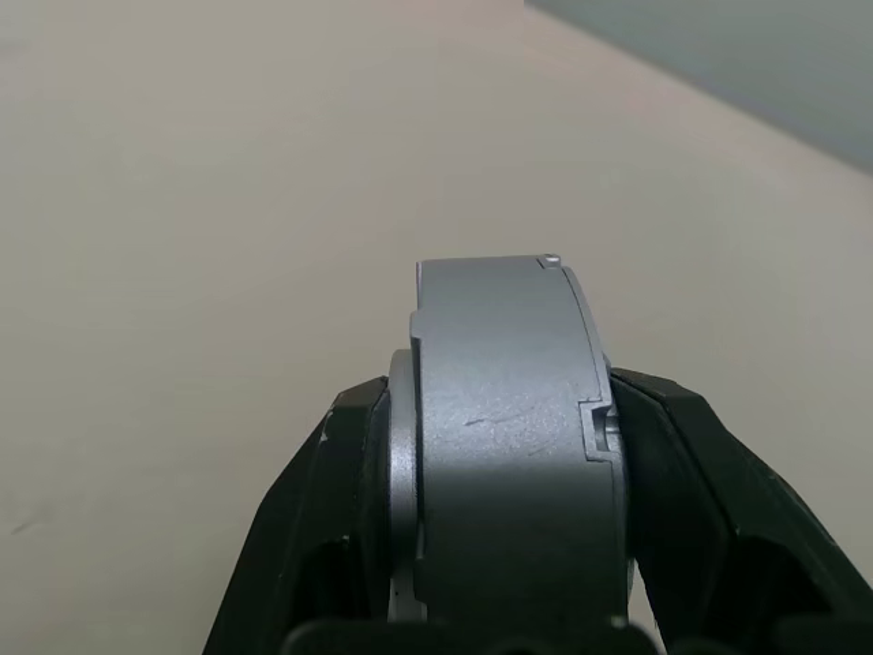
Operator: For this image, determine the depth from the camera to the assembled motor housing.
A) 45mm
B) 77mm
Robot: B
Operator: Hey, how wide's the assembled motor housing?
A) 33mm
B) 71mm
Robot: A
